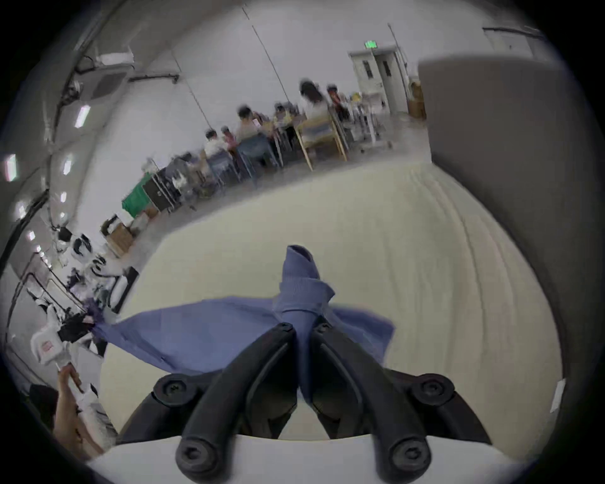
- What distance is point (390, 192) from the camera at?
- About 61.4 cm
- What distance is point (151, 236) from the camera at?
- About 372.2 cm
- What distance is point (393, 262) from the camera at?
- About 40.7 cm
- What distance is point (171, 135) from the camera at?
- About 449.9 cm
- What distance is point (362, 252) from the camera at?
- About 46.7 cm
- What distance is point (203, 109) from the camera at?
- About 403.8 cm
